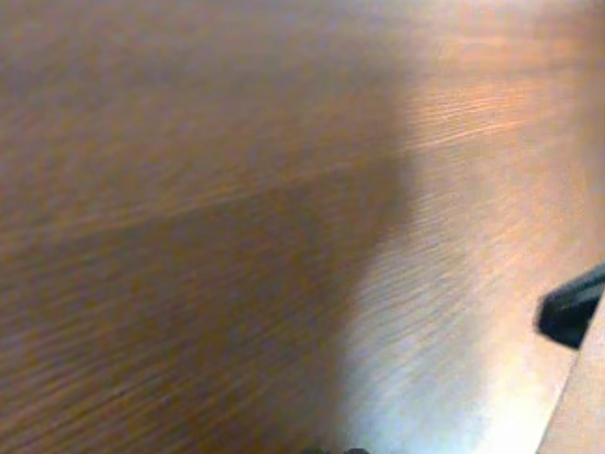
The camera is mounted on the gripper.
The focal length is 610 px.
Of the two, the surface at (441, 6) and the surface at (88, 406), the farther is the surface at (441, 6).
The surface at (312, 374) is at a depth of 9 in.
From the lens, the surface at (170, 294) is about 7 in away.
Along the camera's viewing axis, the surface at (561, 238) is 22 in out.
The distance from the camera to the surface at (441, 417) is 13 in.
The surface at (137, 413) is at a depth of 6 in.
